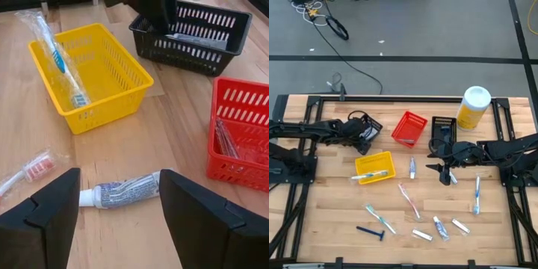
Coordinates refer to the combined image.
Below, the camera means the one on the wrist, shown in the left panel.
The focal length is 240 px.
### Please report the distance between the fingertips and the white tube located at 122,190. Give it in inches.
5.3

